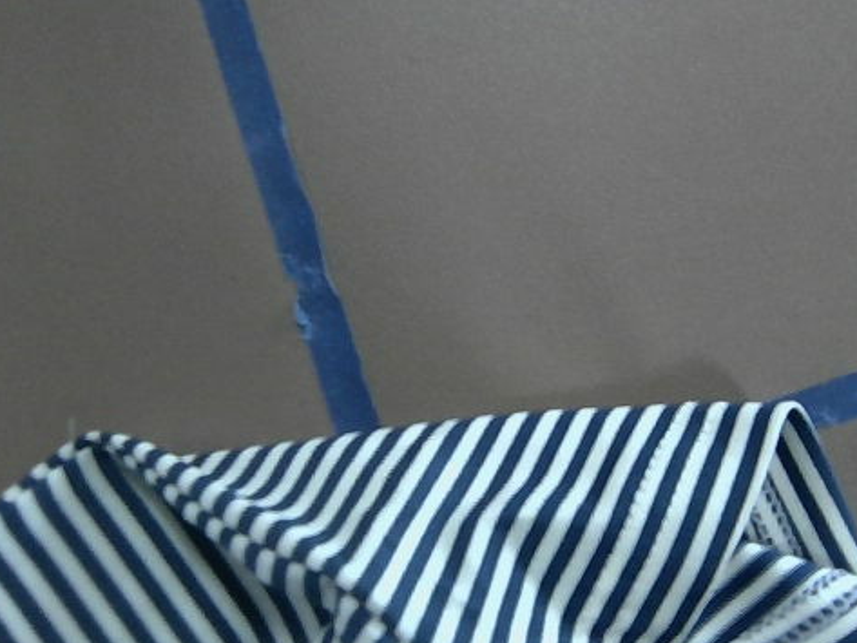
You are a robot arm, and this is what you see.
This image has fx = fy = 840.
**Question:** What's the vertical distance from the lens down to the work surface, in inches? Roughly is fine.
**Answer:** The camera is at 7 in.

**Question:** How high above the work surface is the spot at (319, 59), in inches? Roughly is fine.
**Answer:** It's 0 in up.

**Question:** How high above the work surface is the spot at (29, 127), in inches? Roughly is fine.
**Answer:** It's 0 in up.

